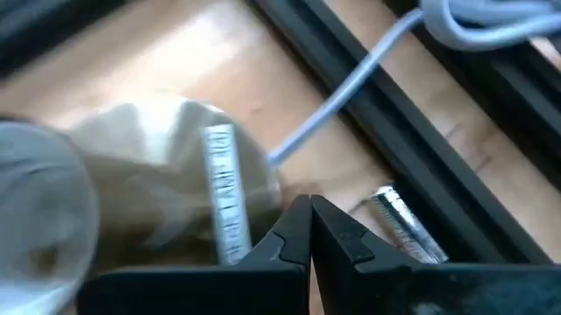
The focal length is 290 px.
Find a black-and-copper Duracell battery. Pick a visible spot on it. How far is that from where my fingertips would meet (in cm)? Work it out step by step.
Where the fingertips would meet: at (313, 207), depth ~ 10.9 cm
Black-and-copper Duracell battery: at (417, 243), depth ~ 11.7 cm
Forward = object depth - fingertip depth = 11.7 - 10.9 = 0.8 cm
Right of the fingertips ~ 4.4 cm
Down from the fingertips ~ 1.7 cm
Distance = sqrt(forward**2 + right**2 + down**2) = sqrt(0.8**2 + 4.4**2 + 1.7**2) = 4.8 cm
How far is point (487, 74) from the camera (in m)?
0.122
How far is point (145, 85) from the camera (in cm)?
13.5
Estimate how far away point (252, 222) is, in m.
0.107
